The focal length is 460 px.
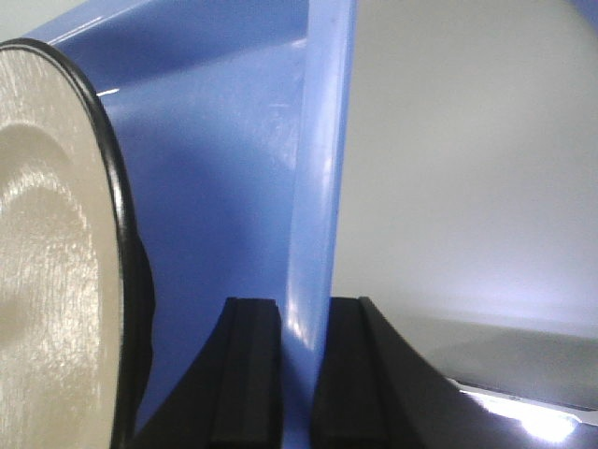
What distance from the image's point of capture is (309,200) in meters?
0.113

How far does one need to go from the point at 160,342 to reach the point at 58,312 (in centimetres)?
3.8

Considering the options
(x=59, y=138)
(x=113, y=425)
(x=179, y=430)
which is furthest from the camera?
(x=59, y=138)

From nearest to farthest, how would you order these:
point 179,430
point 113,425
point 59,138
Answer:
point 179,430
point 113,425
point 59,138

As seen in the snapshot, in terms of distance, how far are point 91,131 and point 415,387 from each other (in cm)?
10.3

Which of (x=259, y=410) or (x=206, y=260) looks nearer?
(x=259, y=410)

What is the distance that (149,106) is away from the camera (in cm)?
18.3

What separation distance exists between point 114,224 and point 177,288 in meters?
0.072

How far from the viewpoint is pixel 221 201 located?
0.543 feet

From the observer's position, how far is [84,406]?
0.162m

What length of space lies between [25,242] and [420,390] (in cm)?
16.3

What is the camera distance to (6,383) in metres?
0.190

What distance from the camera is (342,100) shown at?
0.368 feet

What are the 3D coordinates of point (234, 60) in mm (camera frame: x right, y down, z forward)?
(-23, -53, 164)

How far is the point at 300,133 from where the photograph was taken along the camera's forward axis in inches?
4.58

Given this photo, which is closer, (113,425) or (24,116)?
(113,425)

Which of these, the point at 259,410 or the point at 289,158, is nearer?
the point at 259,410

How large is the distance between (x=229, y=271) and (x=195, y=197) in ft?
0.103

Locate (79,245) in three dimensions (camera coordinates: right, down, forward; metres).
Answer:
(-0.078, 0.013, 0.165)

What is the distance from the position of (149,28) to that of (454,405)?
15.4 centimetres

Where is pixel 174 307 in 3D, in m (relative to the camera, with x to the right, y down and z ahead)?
(-0.048, 0.038, 0.178)

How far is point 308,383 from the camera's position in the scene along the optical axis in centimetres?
9.3

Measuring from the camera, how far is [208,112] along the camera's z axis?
0.167m
